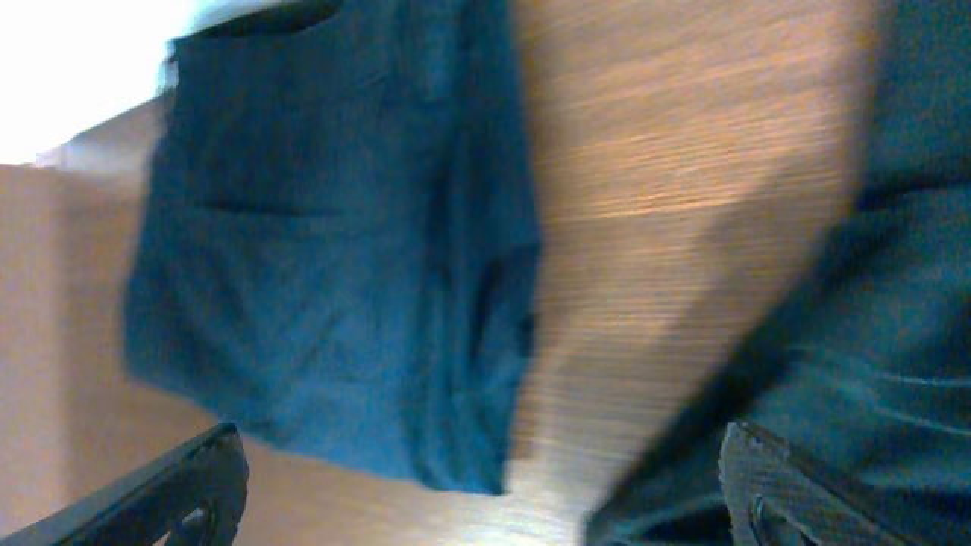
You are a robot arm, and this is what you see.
How far should the hand move laterally to line up with the dark cloth @ [328, 304]? Answer: 3.1 inches left, more or less.
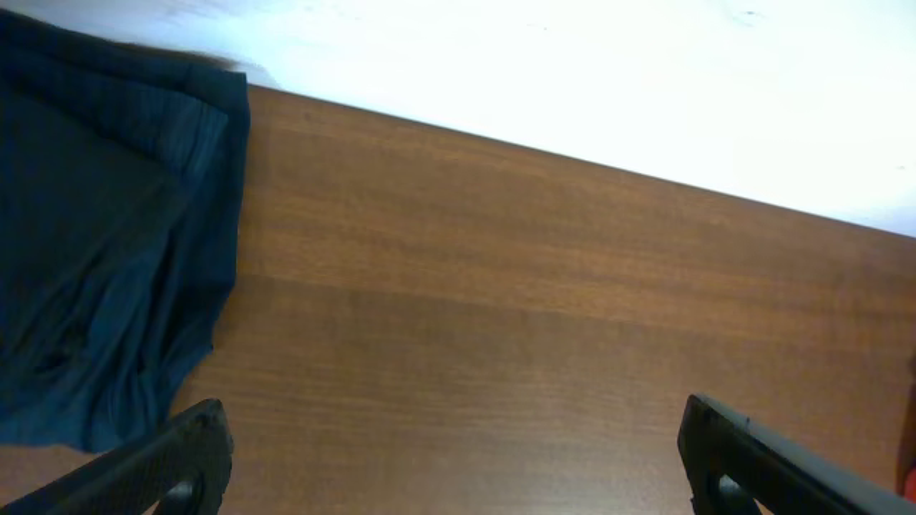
How far should the hand move laterally to line up with the cloth @ [125, 119]? Answer: 8.4 inches left, more or less.
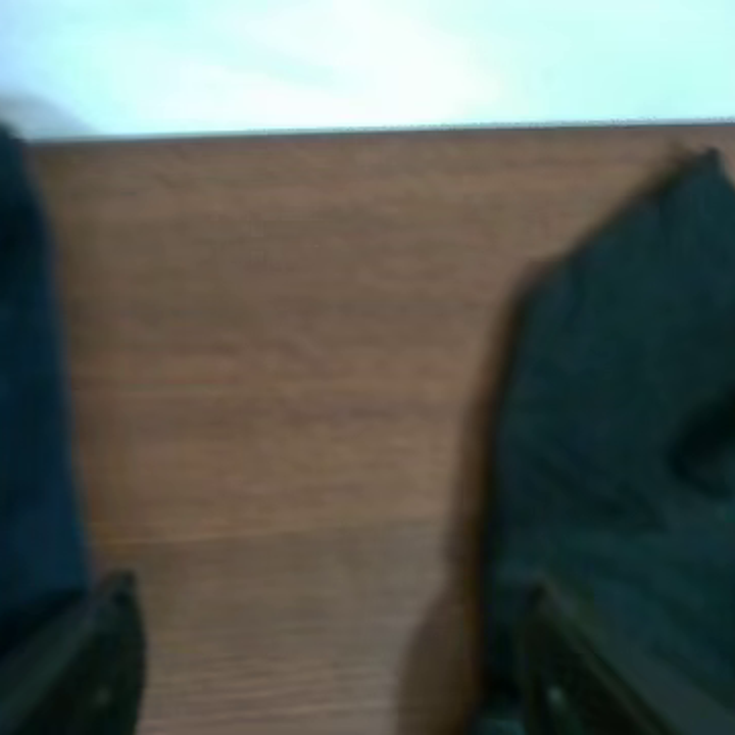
How far should the hand move laterally to line up with the navy garment @ [711, 501]? Answer: 5.7 inches right, more or less.
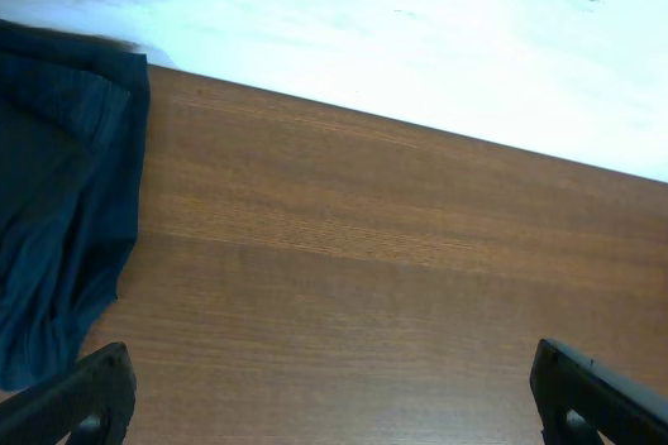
How far should the hand move laterally to line up with the cloth @ [41, 92]? Answer: 8.4 inches left, more or less.
